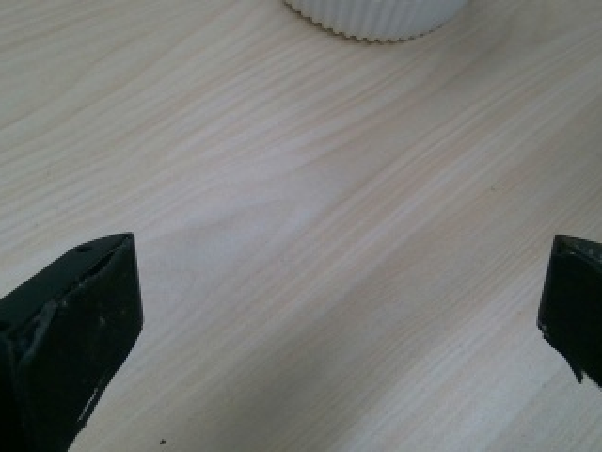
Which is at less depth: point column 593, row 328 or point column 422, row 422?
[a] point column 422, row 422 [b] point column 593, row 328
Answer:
b
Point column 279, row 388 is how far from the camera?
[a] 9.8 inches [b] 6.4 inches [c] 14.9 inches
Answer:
b
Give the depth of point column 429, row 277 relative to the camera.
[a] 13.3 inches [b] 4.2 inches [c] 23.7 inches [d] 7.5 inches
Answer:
d
